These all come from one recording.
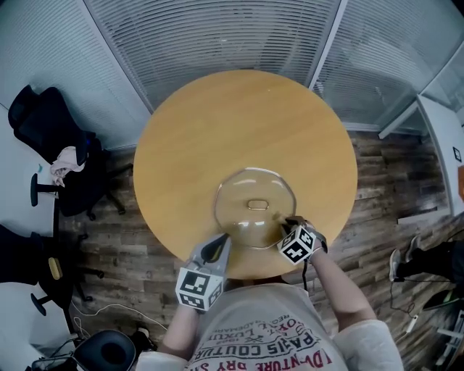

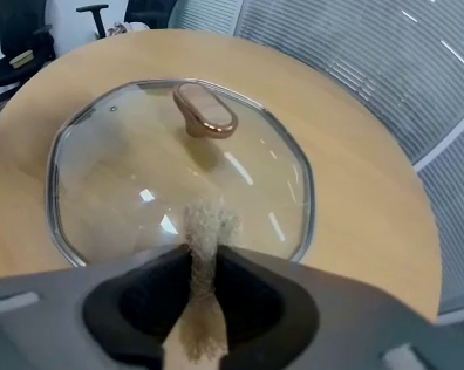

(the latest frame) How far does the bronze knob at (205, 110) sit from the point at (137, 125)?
0.112 m
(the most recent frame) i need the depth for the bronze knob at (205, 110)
0.129 m
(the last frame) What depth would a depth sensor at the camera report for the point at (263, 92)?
0.332 m
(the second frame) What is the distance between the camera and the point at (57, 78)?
0.184 m
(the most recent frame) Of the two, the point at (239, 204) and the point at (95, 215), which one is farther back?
the point at (239, 204)
